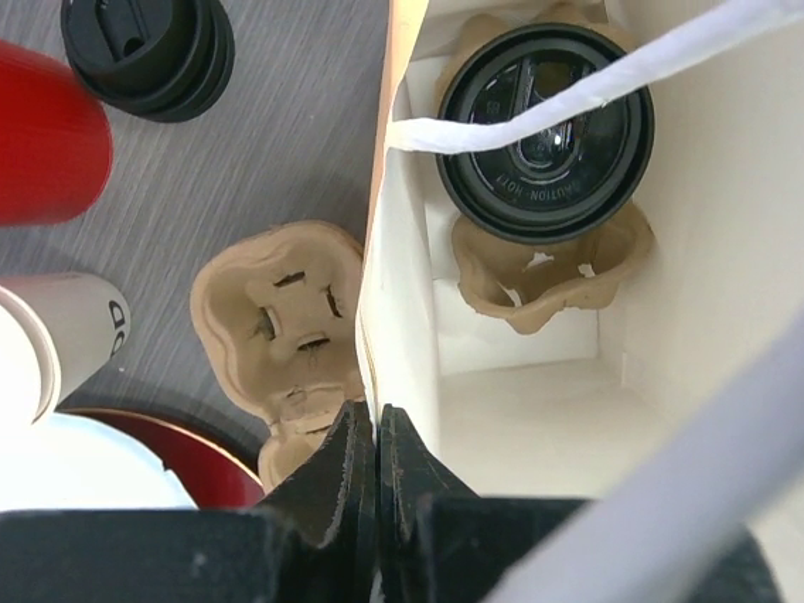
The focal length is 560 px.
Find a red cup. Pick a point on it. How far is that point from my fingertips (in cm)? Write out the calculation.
Where the fingertips would meet: at (375, 411), depth ≈ 14.9 cm
Red cup: at (23, 142), depth ≈ 27.4 cm
Ahead = object depth - fingertip depth = 27.4 - 14.9 = 12.5 cm
Right of the fingertips ≈ -17.8 cm
Down from the fingertips ≈ -11.8 cm
Straight-line distance = √(ahead² + right² + down²) = √(12.5² + (-17.8)² + (-11.8)²) = 24.7 cm
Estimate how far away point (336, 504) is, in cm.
8.0
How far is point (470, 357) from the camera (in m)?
0.352
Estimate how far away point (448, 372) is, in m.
0.357
